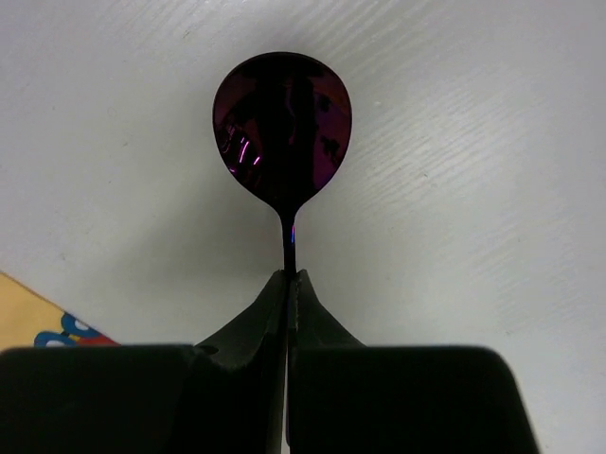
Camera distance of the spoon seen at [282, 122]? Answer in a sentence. The estimated depth of the spoon seen at [282, 122] from the camera is 112 millimetres.
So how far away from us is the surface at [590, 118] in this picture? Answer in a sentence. The distance from the camera to the surface at [590, 118] is 132 millimetres.
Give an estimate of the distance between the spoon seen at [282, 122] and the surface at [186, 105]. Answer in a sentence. The real-world distance between the spoon seen at [282, 122] and the surface at [186, 105] is approximately 35 millimetres.
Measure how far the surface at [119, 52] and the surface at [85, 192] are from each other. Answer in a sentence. The surface at [85, 192] lies at a distance from the surface at [119, 52] of about 52 millimetres.
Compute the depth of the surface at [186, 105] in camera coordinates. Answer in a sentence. The camera is separated from the surface at [186, 105] by 123 millimetres.
